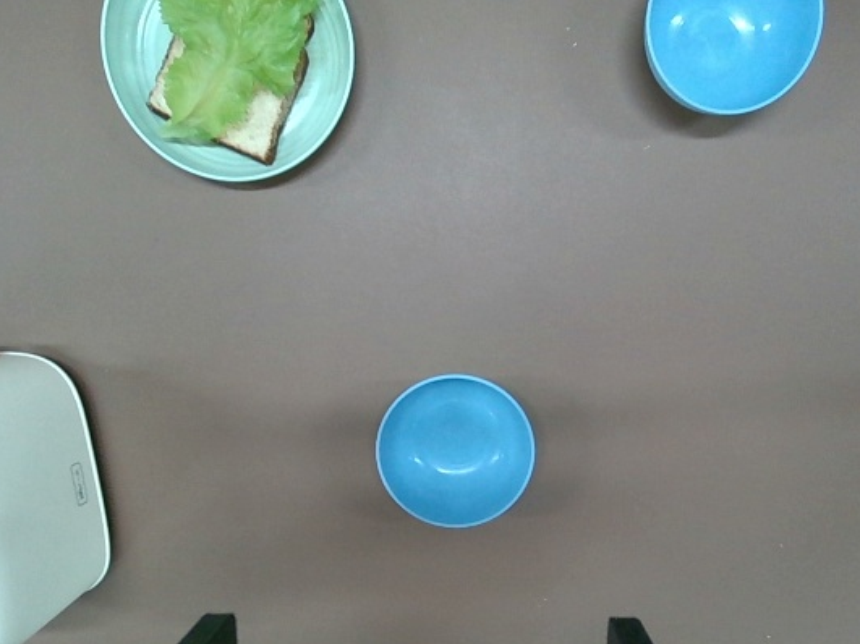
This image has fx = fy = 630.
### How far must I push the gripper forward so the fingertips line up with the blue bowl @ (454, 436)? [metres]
Counting only the direction the gripper points, the blue bowl @ (454, 436) is ahead of the jaw tips by 0.413 metres.

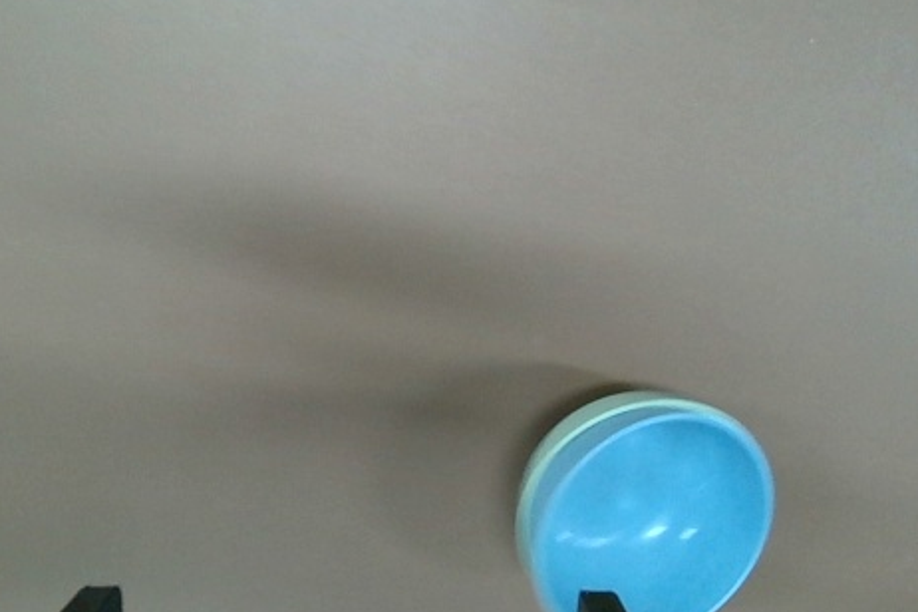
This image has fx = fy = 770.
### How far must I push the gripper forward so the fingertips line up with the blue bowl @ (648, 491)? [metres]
Counting only the direction the gripper points, the blue bowl @ (648, 491) is ahead of the jaw tips by 0.281 metres.

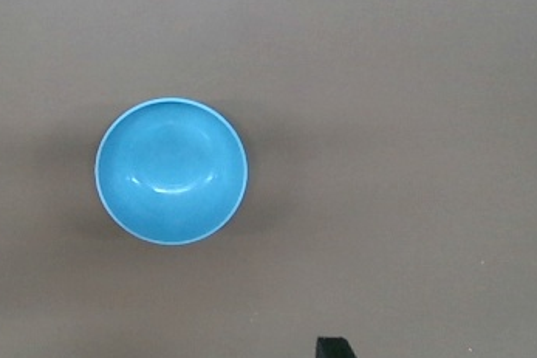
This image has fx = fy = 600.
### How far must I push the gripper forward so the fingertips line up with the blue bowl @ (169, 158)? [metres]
Counting only the direction the gripper points, the blue bowl @ (169, 158) is ahead of the jaw tips by 0.412 metres.

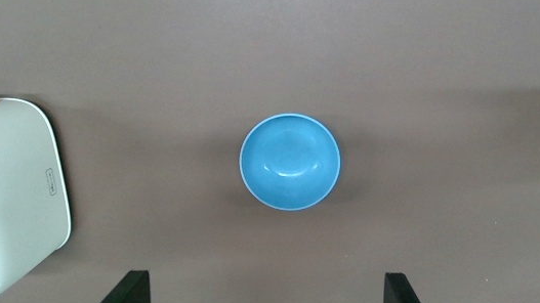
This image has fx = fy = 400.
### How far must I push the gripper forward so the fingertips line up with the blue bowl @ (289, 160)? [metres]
Counting only the direction the gripper points, the blue bowl @ (289, 160) is ahead of the jaw tips by 0.413 metres.

